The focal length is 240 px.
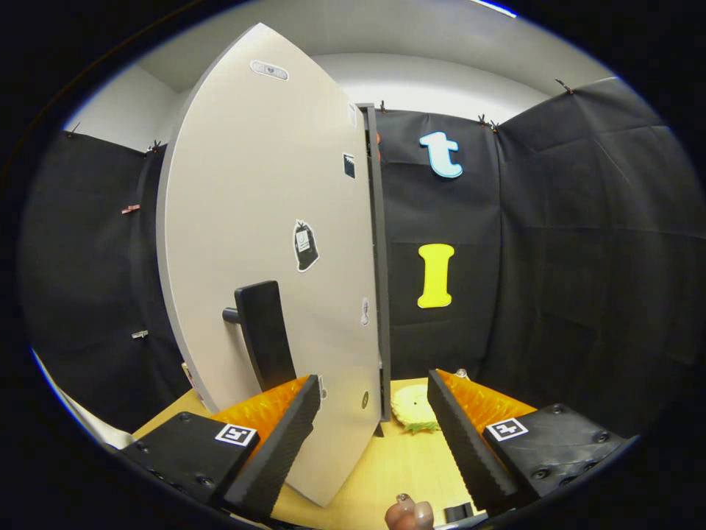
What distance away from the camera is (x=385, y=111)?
886mm

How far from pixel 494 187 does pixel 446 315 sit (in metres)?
0.70

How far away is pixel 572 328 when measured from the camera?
1.764ft

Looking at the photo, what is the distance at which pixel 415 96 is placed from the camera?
34.53 inches

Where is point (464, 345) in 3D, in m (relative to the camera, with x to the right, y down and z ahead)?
(0.514, 0.428, 0.977)

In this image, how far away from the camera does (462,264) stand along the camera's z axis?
36.98 inches

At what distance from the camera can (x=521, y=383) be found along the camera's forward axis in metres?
0.73

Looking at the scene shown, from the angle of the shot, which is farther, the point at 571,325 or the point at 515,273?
the point at 515,273

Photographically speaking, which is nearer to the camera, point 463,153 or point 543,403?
point 543,403

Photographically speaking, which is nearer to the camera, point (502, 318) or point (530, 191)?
point (530, 191)

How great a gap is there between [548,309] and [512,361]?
1.094 ft

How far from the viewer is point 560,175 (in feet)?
1.81

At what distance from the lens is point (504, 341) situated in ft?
2.90

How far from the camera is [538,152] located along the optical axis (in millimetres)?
624

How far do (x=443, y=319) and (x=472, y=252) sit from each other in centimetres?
35.9

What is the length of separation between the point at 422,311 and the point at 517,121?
1076 millimetres

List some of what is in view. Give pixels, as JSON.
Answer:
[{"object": "cabinet", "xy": [376, 258]}, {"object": "door", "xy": [328, 471]}, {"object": "light wooden table", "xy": [394, 464]}]

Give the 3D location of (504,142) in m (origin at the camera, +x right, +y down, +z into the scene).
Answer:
(0.666, -0.650, 0.790)
